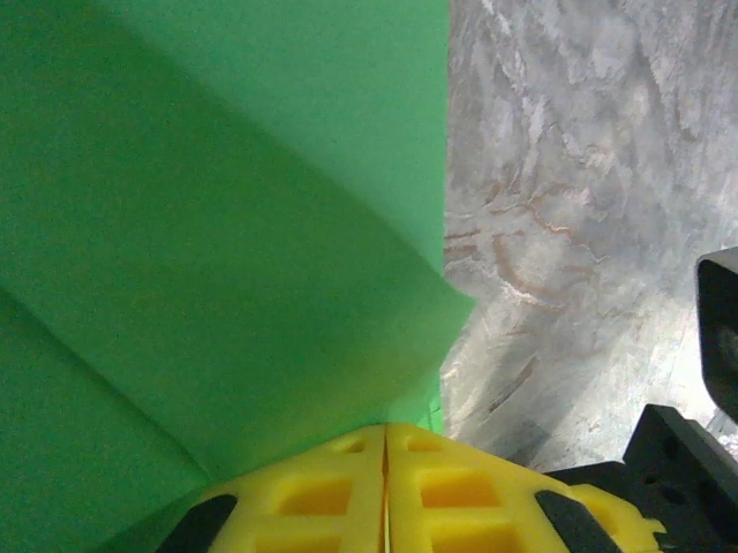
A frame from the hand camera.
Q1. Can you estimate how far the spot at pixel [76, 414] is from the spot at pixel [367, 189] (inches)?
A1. Approximately 1.9 in.

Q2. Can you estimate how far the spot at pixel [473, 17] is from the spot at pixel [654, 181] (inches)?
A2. Approximately 4.6 in.

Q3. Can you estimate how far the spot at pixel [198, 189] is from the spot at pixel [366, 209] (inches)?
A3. Approximately 1.0 in.

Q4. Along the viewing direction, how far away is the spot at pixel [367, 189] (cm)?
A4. I'd estimate 7.0 cm.

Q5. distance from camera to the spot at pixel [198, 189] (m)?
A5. Its depth is about 0.053 m.

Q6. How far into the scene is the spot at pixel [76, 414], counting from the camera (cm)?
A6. The spot at pixel [76, 414] sits about 5.1 cm away.

